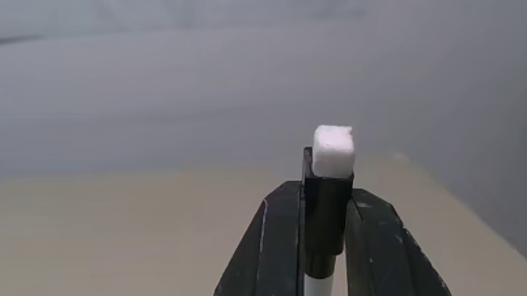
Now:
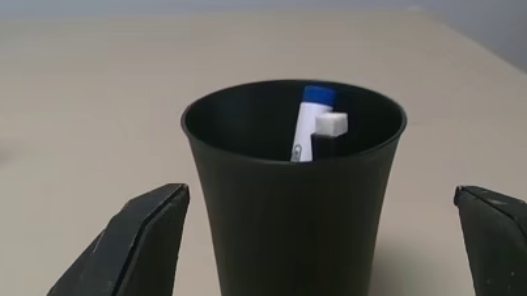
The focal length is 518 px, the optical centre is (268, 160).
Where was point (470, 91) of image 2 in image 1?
[466, 280]
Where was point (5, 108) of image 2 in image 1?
out of view
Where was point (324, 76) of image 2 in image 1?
hidden
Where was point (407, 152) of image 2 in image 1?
out of view
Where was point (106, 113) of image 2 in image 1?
out of view
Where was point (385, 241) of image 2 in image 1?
out of view
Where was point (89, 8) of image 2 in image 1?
[86, 153]
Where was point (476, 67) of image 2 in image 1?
[470, 244]
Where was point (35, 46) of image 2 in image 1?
[34, 218]
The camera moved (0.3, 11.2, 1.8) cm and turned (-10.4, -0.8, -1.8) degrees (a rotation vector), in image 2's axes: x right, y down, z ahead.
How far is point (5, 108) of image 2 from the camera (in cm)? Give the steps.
In image 1: out of view, so can't triangulate
Estimated depth: about 55.8 cm
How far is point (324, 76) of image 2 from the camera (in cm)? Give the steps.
In image 1: hidden, so can't triangulate
Estimated depth: about 63.0 cm
